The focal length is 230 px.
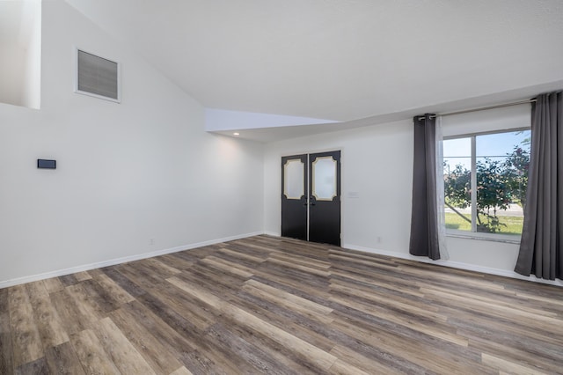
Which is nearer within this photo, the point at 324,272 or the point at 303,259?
the point at 324,272

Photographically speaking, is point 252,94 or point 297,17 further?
point 252,94

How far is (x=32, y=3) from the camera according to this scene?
3346mm

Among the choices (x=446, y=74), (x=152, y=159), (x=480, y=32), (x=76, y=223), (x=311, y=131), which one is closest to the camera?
(x=480, y=32)

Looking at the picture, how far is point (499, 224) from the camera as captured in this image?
11.7 ft

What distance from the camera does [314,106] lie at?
155 inches

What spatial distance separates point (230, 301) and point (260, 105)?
10.7 ft

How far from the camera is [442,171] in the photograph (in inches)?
150

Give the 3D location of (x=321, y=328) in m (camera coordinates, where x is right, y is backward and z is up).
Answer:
(0.37, -2.11, -1.31)

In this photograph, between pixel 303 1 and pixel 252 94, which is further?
pixel 252 94

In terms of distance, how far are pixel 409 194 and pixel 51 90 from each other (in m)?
5.89

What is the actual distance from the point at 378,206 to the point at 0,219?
18.8 ft

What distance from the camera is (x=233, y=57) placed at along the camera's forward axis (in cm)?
324

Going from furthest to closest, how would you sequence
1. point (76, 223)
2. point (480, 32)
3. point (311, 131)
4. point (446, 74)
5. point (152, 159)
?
point (311, 131), point (152, 159), point (76, 223), point (446, 74), point (480, 32)

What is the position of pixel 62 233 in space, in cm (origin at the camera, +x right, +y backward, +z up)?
(-317, -330, -67)

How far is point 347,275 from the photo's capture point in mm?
3416

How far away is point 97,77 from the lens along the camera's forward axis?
361 centimetres

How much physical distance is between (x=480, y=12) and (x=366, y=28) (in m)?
0.94

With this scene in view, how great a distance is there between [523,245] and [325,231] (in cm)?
320

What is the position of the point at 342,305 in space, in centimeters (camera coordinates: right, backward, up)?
(68, -254, -131)

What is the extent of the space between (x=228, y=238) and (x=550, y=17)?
18.8ft

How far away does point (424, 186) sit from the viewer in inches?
154

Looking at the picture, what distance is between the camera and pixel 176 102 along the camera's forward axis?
455 cm
